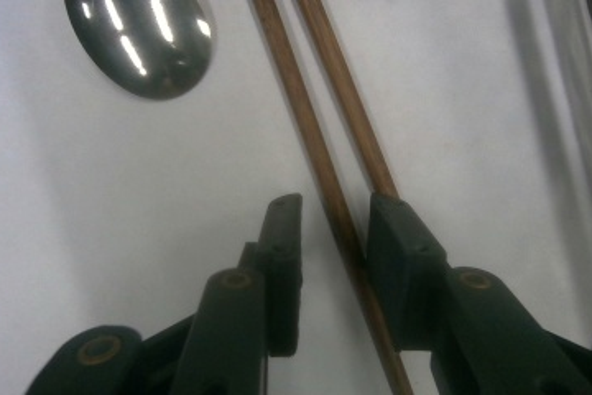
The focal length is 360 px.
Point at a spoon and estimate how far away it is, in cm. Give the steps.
Position in the image: (145, 37)
Opposite edges: (86, 49), (209, 49)
Apparent size = 209 - 86 = 123 px
Actual size ~ 3.8 cm
Distance from the camera = focal length * actual size / apparent size = 360 * 3.8 / 123 = 11.1 cm
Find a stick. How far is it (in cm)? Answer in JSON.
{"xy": [336, 209], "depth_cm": 11.3}
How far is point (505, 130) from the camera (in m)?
0.113
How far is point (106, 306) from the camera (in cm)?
11.6
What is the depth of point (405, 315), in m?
0.071
